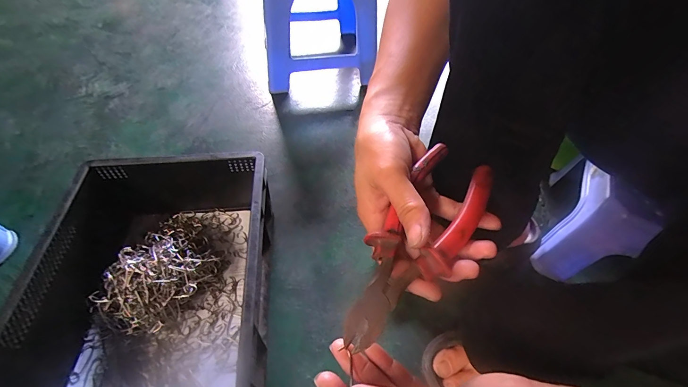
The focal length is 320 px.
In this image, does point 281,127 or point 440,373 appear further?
point 281,127

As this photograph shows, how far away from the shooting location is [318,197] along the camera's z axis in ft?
1.911

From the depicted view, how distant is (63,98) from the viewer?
0.729m

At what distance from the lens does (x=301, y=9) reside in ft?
2.813

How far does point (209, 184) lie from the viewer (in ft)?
1.792

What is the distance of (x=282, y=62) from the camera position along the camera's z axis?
0.709 m

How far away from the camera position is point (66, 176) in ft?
1.906

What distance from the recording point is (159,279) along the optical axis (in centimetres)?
38.7

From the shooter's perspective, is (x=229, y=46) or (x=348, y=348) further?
(x=229, y=46)

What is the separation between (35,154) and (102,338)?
0.420 meters

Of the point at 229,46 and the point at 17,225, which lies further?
the point at 229,46

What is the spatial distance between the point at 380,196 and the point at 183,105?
654 mm

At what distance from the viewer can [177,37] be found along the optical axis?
3.035ft

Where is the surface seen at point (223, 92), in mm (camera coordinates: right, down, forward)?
(-281, -236, 749)

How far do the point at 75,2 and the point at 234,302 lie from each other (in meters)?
1.210

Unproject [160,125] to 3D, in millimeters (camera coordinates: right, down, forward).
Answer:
(-391, -144, 679)

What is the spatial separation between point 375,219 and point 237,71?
0.726m

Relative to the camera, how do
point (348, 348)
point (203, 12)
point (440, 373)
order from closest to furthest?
point (348, 348), point (440, 373), point (203, 12)

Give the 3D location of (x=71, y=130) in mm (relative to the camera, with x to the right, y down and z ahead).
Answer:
(-555, -129, 651)

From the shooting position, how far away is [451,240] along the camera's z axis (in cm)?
22.3

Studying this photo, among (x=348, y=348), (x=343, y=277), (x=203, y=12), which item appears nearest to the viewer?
(x=348, y=348)

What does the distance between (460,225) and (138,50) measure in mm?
1008

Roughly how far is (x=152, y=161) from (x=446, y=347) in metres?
0.454
